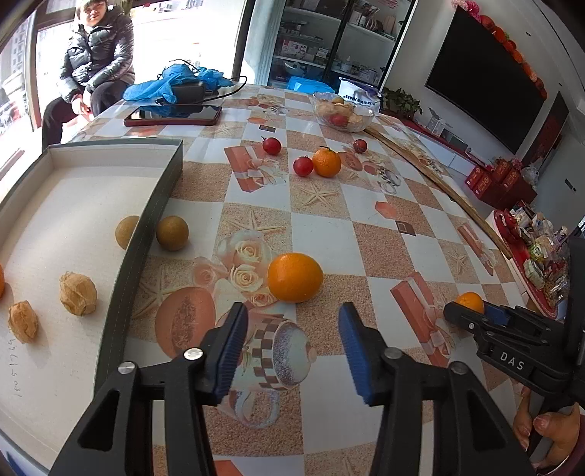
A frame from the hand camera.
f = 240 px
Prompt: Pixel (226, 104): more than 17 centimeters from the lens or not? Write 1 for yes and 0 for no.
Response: 1

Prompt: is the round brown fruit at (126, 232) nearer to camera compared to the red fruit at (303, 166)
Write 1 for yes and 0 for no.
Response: 1

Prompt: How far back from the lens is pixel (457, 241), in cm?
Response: about 27.2 centimeters

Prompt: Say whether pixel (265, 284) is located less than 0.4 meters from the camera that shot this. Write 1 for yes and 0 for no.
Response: 1

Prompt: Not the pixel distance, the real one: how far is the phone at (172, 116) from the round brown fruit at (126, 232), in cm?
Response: about 25.8 centimeters

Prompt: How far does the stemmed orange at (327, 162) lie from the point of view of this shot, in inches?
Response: about 10.2 inches

